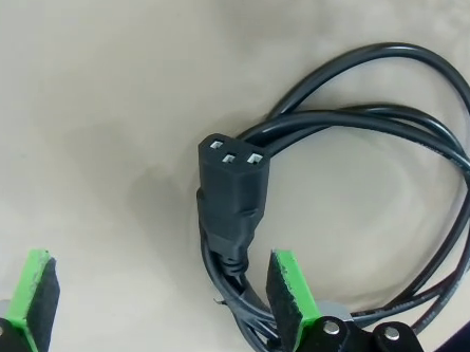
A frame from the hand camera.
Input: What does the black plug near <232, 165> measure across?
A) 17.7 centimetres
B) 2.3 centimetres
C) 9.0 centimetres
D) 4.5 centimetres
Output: B
